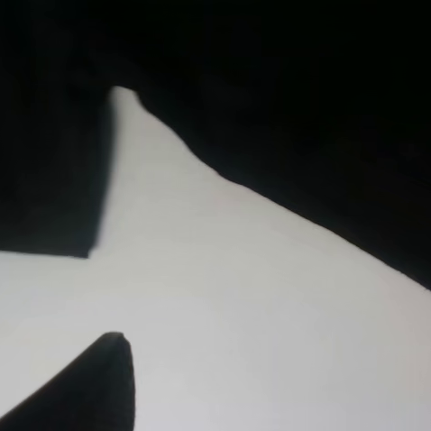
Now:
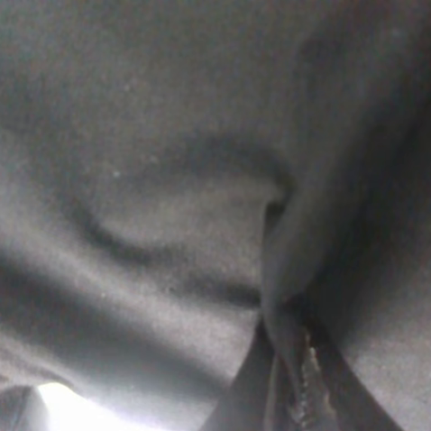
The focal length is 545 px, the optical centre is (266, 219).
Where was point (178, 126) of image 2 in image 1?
out of view
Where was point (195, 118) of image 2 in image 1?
out of view
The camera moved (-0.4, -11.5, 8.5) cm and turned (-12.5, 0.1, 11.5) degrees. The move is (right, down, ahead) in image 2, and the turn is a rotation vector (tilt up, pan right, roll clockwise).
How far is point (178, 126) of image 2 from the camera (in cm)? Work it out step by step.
In image 1: out of view, so can't triangulate
Depth by eye: about 11.6 cm
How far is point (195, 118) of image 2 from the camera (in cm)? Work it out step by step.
In image 1: out of view, so can't triangulate
Depth by eye: about 11.5 cm
